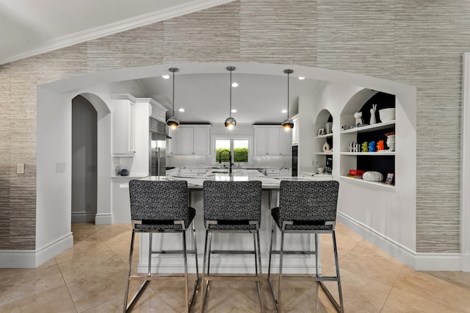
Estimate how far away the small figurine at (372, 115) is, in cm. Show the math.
Endpoints: (373, 103), (373, 124)
Real size ≈ 31.2 cm
Size in pixels = 124 - 103 = 21 px
Focal length ≈ 240 px
Distance = focal length * real size / size in pixels = 240 * 31.2 / 21 = 356.6 cm
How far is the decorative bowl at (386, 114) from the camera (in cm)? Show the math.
Endpoints: (379, 115), (395, 115)
Real size ≈ 21.3 cm
Size in pixels = 395 - 379 = 16 px
Distance = focal length * real size / size in pixels = 240 * 21.3 / 16 = 319.5 cm
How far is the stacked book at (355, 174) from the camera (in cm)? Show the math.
Endpoints: (348, 171), (364, 173)
Real size ≈ 26.7 cm
Size in pixels = sqrt((364 - 348)^2 + (173 - 171)^2) = 16 px
Distance = focal length * real size / size in pixels = 240 * 26.7 / 16 = 400.5 cm
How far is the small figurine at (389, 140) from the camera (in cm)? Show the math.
Endpoints: (390, 132), (391, 151)
Real size ≈ 25.4 cm
Size in pixels = sqrt((391 - 390)^2 + (151 - 132)^2) = 19 px
Distance = focal length * real size / size in pixels = 240 * 25.4 / 19 = 320.8 cm
